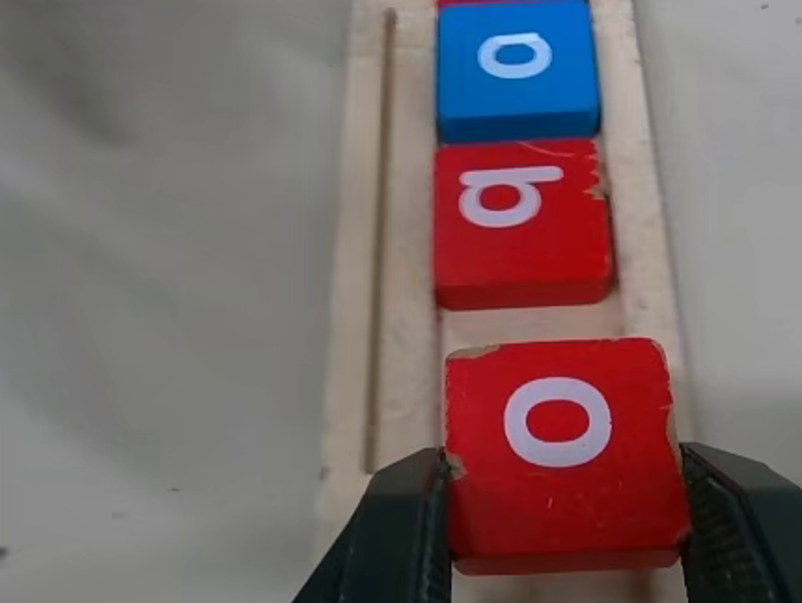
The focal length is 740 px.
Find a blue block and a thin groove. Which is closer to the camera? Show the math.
Blue block: at (519, 77), depth ≈ 14.1 cm
Thin groove: at (390, 14), depth ≈ 16.5 cm
Depths: 14.1 < 16.5
Closer: blue block
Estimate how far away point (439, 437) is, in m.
0.12
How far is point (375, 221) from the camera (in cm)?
14.2
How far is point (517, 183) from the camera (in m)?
0.13
